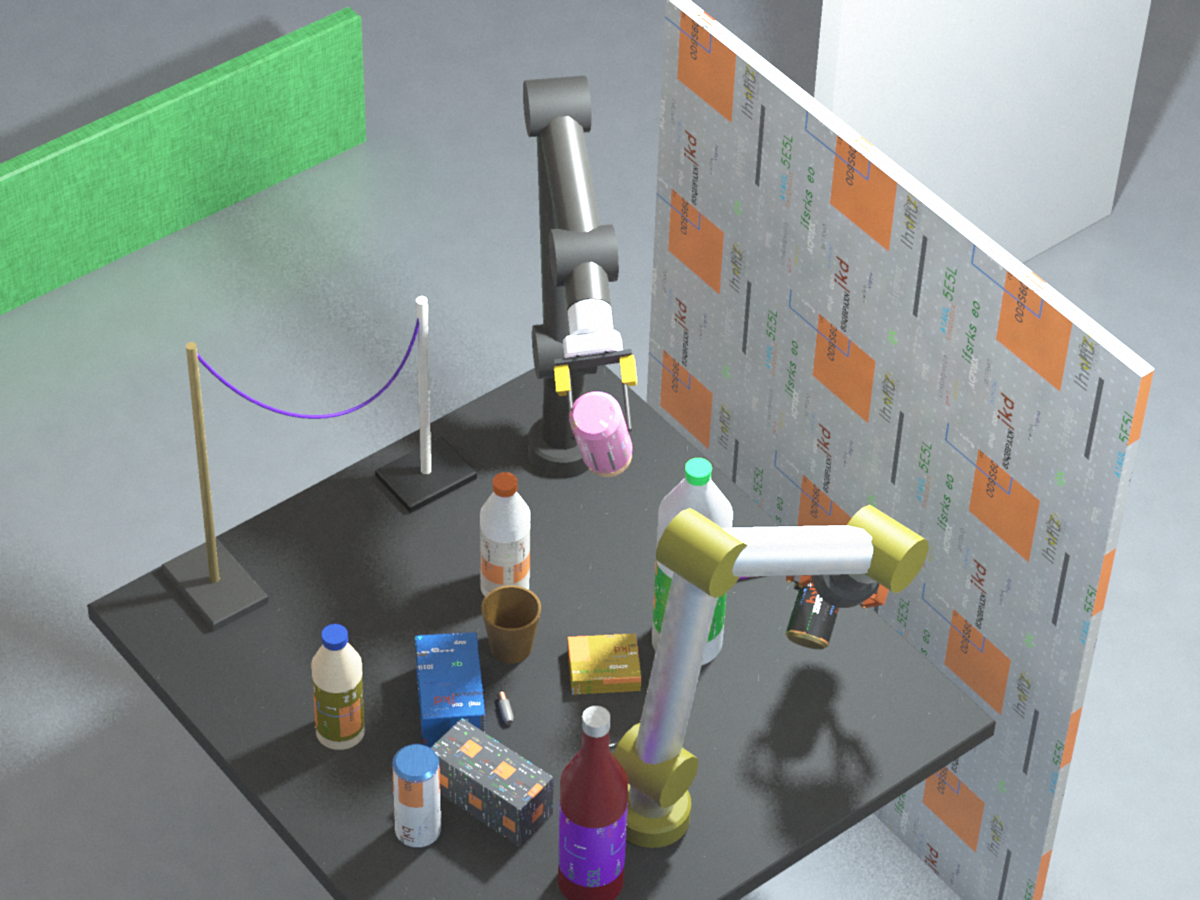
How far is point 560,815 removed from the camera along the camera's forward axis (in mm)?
3529

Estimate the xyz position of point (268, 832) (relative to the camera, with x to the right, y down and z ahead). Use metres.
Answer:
(-0.466, 0.538, 4.413)

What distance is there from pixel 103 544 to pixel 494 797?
1.34 m

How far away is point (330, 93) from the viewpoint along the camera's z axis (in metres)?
5.30

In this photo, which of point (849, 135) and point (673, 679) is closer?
point (673, 679)

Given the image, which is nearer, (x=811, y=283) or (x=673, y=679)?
(x=673, y=679)

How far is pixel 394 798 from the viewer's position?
11.874 feet

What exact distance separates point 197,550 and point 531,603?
0.44 meters

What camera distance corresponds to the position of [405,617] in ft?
12.81

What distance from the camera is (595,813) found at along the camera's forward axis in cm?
348.0

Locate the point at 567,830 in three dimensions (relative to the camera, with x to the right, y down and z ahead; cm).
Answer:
(-3.7, 42.7, 352.4)

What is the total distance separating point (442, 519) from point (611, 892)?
2.069 feet

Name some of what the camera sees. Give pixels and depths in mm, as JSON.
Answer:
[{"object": "bottle", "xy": [592, 816], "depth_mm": 3484}, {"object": "box", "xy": [448, 683], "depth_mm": 3754}]

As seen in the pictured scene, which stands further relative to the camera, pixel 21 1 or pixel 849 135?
pixel 21 1

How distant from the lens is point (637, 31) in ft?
18.60

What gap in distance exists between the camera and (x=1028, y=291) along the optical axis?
3.59 metres

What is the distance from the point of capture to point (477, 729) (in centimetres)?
369.3

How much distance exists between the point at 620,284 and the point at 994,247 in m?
1.63
